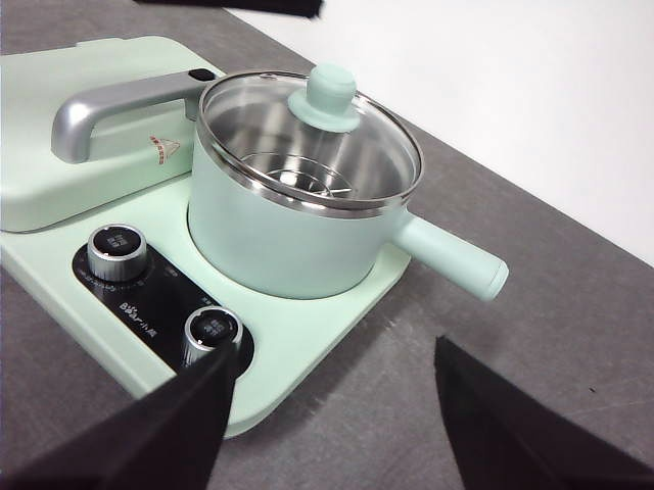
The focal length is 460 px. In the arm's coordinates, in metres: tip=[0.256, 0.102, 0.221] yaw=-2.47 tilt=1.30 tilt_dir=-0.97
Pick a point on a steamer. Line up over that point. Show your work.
Steamer: pixel (297, 204)
Where the gripper would land: below the picture
Error right in the picture: about -0.010 m
Error up in the picture: about 0.146 m
Picture right, in the arm's axes = (cos(yaw), sin(yaw)) = (cos(-2.47), sin(-2.47)) = (-0.783, -0.622)
Picture up, in the arm's axes = (-sin(yaw), cos(yaw)) = (0.622, -0.783)
Move = error right * picture right + error up * picture up = -0.010 * (-0.783, -0.622) + 0.146 * (0.622, -0.783) = (0.099, -0.108) m
Goal = tip + move = (0.256, 0.102) + (0.099, -0.108) = (0.355, -0.006) m
Length of the move = sqrt(0.099^2 + (-0.108)^2) = 0.147 m
Lined up before moving (within 0.02 m)? 0.147 >= 0.02, so no
